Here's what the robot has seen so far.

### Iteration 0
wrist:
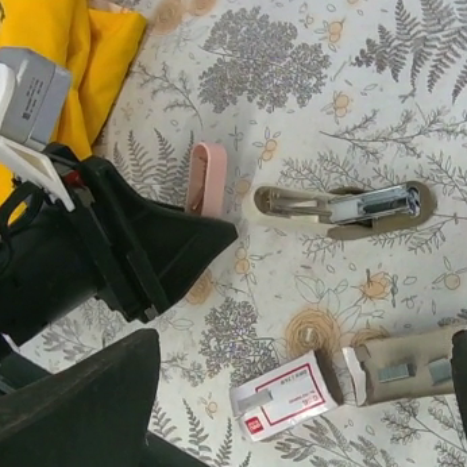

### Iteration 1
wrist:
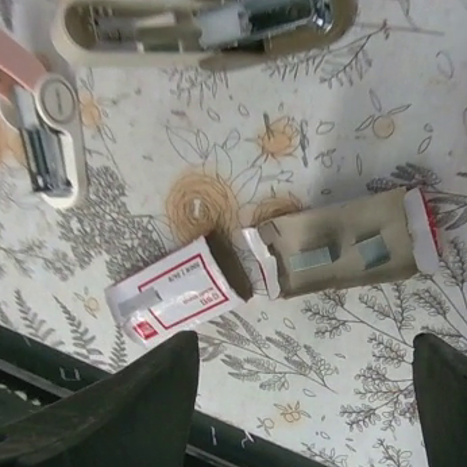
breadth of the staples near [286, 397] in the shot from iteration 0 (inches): 1.4
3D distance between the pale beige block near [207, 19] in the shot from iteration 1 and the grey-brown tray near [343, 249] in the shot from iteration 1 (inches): 4.4
